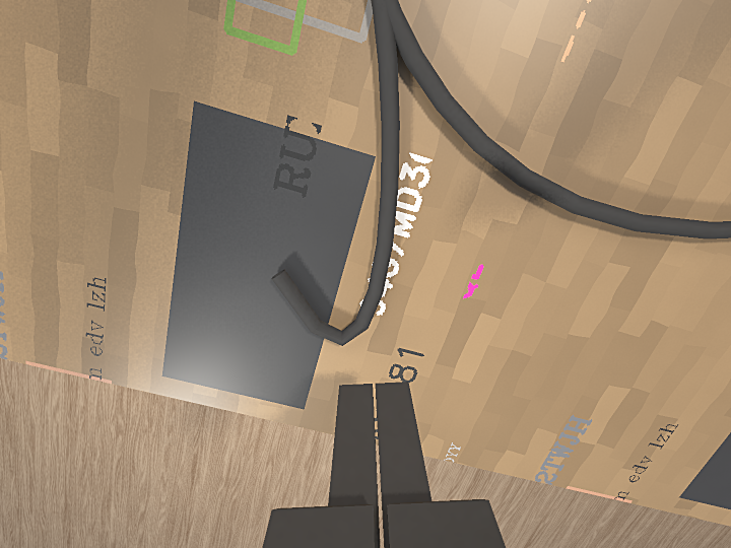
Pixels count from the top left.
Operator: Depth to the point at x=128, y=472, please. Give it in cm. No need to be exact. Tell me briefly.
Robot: About 138 cm.
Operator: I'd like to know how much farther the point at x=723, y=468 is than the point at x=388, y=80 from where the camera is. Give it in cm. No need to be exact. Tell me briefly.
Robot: by 6 cm
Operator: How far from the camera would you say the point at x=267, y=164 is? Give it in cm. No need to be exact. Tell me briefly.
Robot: 13 cm.
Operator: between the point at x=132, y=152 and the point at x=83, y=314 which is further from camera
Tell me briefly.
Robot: The point at x=83, y=314, it's more distant.
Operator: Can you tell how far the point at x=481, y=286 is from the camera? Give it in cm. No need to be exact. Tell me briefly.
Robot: It's roughly 15 cm from the lens.
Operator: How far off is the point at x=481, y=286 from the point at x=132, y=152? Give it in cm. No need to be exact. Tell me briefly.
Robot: Around 15 cm.
